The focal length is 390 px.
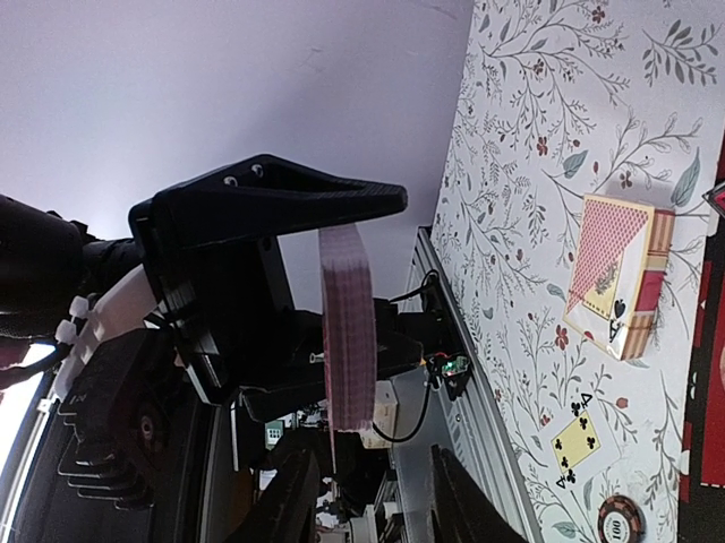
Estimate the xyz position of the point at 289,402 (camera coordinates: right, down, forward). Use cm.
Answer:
(-3.2, 5.6, 15.5)

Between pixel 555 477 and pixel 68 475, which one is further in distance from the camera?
pixel 555 477

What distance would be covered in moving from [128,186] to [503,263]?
0.616 meters

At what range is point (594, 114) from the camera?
9.00 inches

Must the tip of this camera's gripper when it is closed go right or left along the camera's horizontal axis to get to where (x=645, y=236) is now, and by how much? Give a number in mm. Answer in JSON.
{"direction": "right", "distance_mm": 150}

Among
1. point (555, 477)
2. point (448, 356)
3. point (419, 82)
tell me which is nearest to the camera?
point (555, 477)

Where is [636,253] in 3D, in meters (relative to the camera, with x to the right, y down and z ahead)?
(0.150, -0.009, 0.177)

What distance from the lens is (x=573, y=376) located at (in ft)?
0.839

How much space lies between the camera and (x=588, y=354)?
24.1cm

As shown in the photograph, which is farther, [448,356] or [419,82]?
[419,82]

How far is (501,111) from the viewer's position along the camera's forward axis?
37.2cm

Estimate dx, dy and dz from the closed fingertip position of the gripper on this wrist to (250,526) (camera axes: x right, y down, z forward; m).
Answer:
(-0.022, -0.005, -0.035)

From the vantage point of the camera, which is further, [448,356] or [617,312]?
[448,356]

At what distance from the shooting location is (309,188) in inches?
6.04

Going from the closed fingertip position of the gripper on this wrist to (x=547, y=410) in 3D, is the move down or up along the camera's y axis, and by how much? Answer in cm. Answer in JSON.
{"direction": "down", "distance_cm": 6.6}

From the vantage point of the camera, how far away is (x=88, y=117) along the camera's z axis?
49.7cm

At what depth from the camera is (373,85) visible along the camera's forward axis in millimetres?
538

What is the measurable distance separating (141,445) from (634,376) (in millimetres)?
252

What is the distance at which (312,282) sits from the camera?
0.761m

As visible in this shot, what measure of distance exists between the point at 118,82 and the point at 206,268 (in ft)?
1.802

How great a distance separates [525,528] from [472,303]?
0.265 meters

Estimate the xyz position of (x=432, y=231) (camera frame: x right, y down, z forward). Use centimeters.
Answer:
(11.0, -6.2, 62.3)

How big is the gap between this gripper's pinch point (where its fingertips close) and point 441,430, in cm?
49.0

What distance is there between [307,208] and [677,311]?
0.652 feet

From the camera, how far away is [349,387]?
0.110 meters

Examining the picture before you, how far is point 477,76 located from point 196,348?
17.34 inches

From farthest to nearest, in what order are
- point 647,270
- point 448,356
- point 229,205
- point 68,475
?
1. point 448,356
2. point 647,270
3. point 229,205
4. point 68,475
